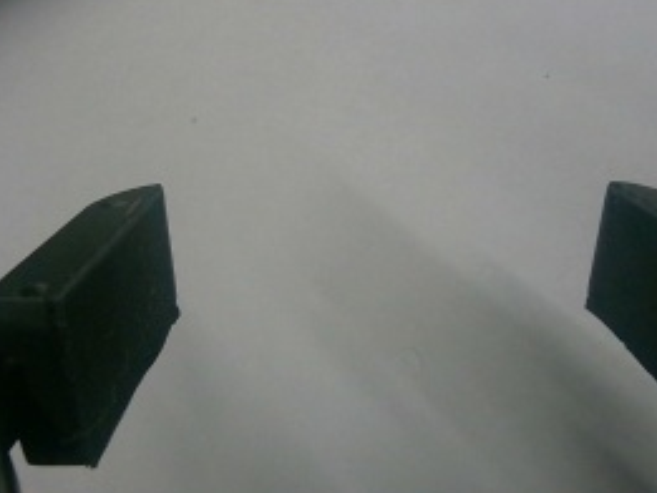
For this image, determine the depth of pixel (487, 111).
Maybe 15.0 cm.
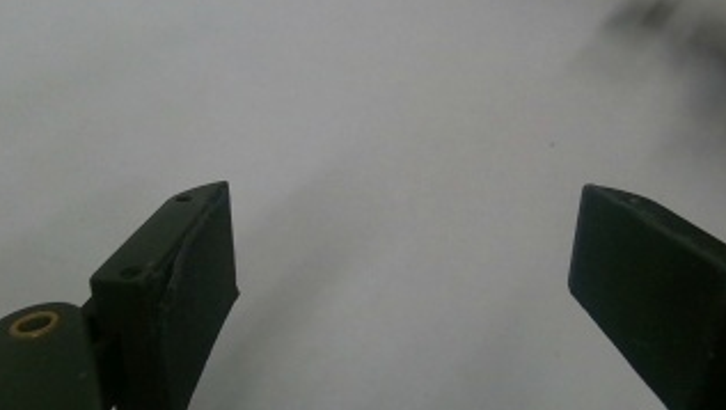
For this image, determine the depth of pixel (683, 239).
Maybe 7.7 cm.
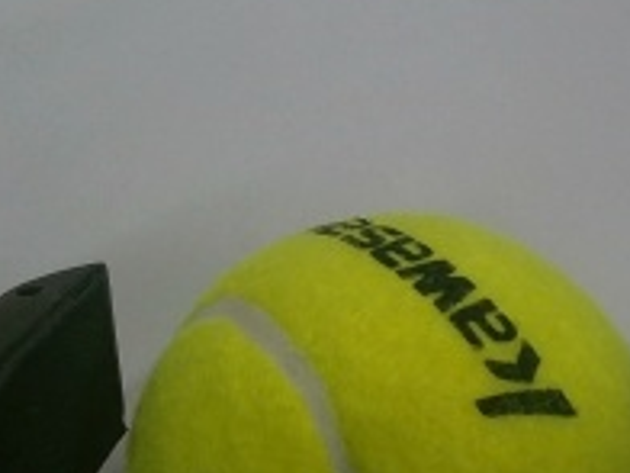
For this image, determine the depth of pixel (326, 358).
Maybe 6.8 cm.
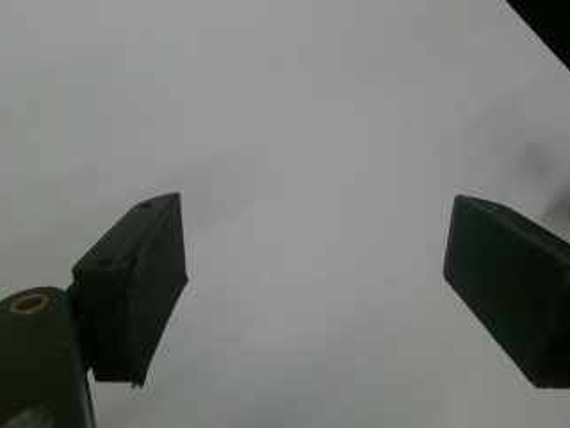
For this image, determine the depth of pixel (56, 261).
Maybe 15.9 cm.
